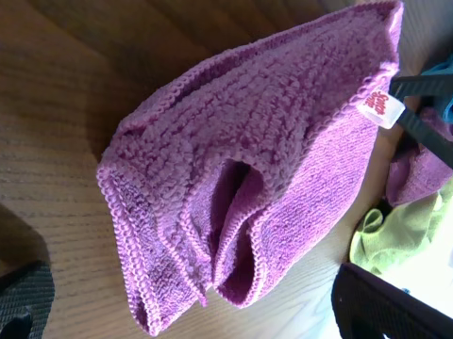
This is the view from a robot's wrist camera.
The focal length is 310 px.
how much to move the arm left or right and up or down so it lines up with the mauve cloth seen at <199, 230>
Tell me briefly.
You'd go 4 millimeters right and 4 millimeters up.
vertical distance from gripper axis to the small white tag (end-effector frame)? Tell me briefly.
Nudge it 43 millimeters up.
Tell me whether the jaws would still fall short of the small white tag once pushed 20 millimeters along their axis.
Yes
